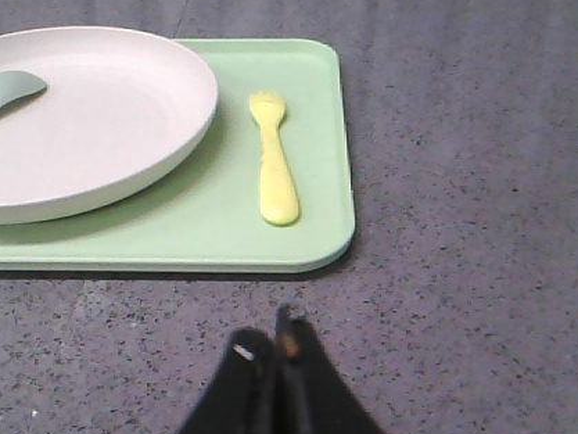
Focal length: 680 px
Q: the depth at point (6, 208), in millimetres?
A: I'd say 342mm.
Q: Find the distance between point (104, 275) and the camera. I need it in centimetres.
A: Point (104, 275) sits about 34.9cm away.
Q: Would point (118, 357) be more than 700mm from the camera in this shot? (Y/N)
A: N
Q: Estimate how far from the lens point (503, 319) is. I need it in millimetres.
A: Close to 326mm.
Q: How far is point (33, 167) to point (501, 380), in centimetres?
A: They're about 29.4cm apart.
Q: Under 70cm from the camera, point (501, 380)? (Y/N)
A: Y
